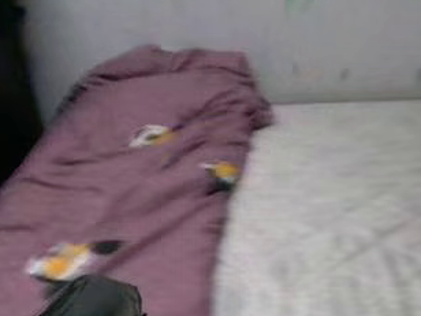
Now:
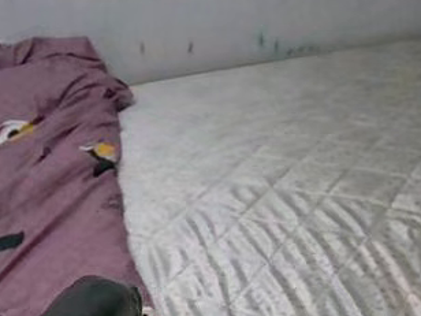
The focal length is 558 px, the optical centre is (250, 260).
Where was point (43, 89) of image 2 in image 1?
[188, 99]
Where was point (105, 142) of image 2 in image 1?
[228, 162]
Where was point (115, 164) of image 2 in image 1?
[231, 186]
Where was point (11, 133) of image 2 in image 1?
[149, 137]
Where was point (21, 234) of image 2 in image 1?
[118, 241]
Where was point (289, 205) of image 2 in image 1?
[388, 268]
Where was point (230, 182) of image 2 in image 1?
[337, 228]
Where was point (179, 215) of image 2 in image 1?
[274, 254]
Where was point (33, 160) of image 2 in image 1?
[156, 168]
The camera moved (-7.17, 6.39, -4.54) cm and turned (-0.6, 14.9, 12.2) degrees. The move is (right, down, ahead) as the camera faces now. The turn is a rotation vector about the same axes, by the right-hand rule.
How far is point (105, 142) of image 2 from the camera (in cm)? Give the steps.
Same point in image 1: (228, 162)
Lens distortion: small
Without the rotation = (228, 162) rotated by (0.6, -14.9, -12.2) degrees = (56, 174)
Shift in x = 56 - 105 = -49 px
Pixels from centre = 56 - 250 = -194 px
Depth = (focal length * move right - pixels from centre * move ahead) / shift = (558 * (-7.17) - (-194) * (-4.54)) / (-49) = (-4000.86 - 880.76) / (-49) = -4881.62 / (-49) = 99.6 cm
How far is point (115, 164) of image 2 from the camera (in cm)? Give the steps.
Same point in image 1: (231, 186)
Lens distortion: small
Without the rotation = (231, 186) rotated by (0.6, -14.9, -12.2) degrees = (65, 198)
Shift in x = 65 - 115 = -50 px
Pixels from centre = 65 - 250 = -185 px
Depth = (focal length * move right - pixels from centre * move ahead) / shift = (558 * (-7.17) - (-185) * (-4.54)) / (-50) = (-4000.86 - 839.9) / (-50) = -4840.76 / (-50) = 96.8 cm
